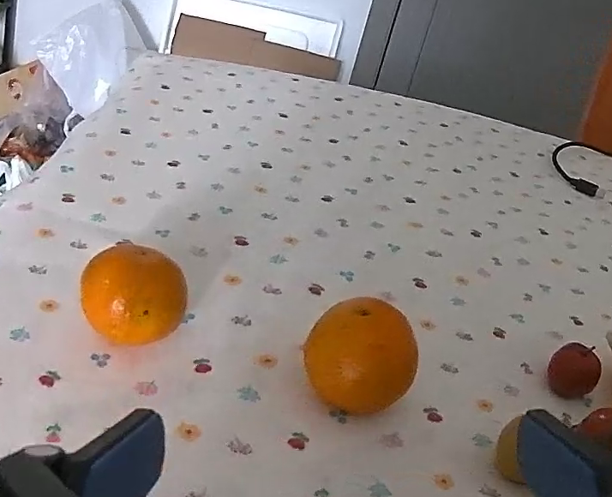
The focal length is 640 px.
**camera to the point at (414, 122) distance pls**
About 0.506 metres.

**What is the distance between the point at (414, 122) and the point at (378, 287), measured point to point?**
About 0.241 metres.

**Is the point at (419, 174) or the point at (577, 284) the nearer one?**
The point at (577, 284).

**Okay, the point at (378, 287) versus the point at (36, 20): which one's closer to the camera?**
The point at (378, 287).

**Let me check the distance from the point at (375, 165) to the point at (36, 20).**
About 1.596 metres.

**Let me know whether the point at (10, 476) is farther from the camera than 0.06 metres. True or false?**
True.

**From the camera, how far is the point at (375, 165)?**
About 0.422 metres.

